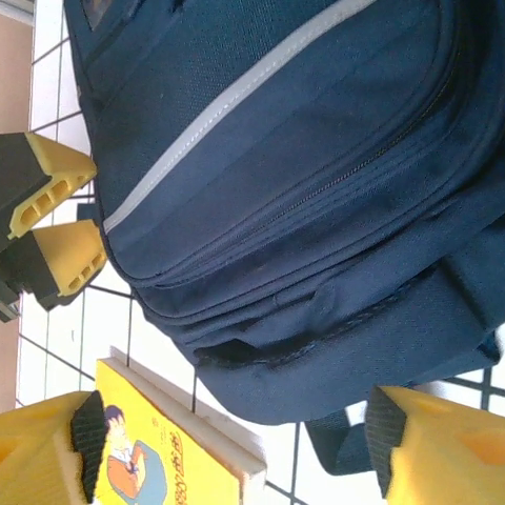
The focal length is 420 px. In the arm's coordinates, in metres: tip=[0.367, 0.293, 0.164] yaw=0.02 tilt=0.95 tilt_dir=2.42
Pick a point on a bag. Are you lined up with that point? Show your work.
Bag: at (329, 181)
Going straight down, the gripper lands at: (414, 362)
Offset right in the image ≈ -0.019 m
Offset up in the image ≈ 0.071 m
Image right, in the arm's axes = (cos(yaw), sin(yaw)) = (cos(0.02), sin(0.02)) = (1.000, 0.020)
Image up, in the arm's axes = (-sin(yaw), cos(yaw)) = (-0.020, 1.000)
Move = offset right · image right + offset up · image up = -0.019 · (1.000, 0.020) + 0.071 · (-0.020, 1.000) = (-0.020, 0.071) m
Target = tip + move = (0.367, 0.293) + (-0.020, 0.071) = (0.347, 0.364) m
Length of the move = √((-0.020)² + 0.071²) = 0.074 m
Lined up (within 0.02 m)? 0.074 ≥ 0.02, so no
